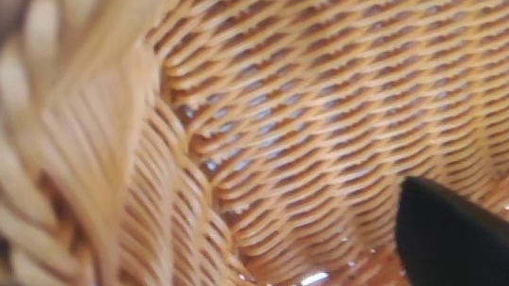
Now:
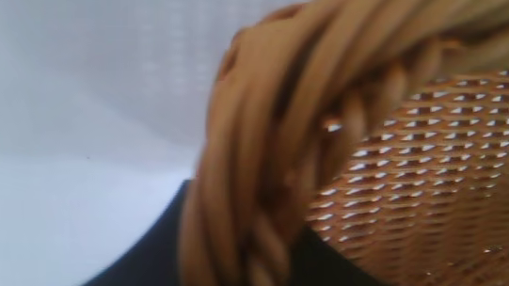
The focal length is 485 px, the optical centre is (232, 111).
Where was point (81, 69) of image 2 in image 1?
out of view
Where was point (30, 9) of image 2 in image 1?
out of view
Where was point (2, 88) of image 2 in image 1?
out of view
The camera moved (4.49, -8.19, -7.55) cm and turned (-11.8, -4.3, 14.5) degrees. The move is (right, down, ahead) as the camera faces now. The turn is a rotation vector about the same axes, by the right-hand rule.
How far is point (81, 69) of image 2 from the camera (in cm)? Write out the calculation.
Match in image 1: out of view, so can't triangulate
Depth by eye ≈ 19.4 cm
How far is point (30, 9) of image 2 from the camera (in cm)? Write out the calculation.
Match in image 1: out of view, so can't triangulate
Depth by eye ≈ 17.8 cm
